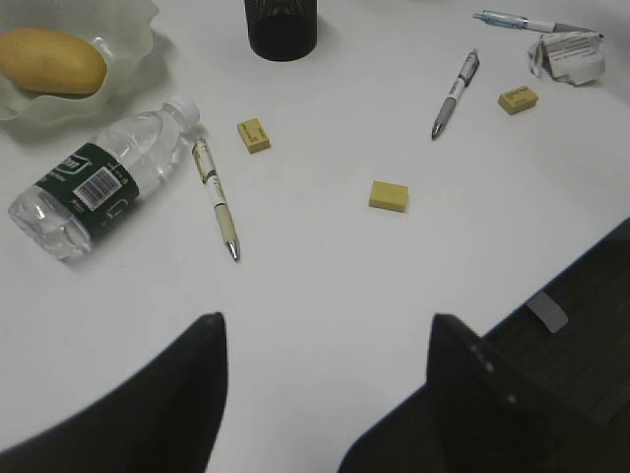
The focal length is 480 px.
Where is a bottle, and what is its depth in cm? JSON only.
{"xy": [64, 211], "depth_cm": 36.1}
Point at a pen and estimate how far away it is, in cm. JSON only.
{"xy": [204, 162], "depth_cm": 44.3}
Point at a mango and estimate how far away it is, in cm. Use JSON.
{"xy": [44, 61], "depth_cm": 46.5}
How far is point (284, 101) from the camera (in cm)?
50.0
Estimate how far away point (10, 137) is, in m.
0.472
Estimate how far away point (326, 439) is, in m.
0.314
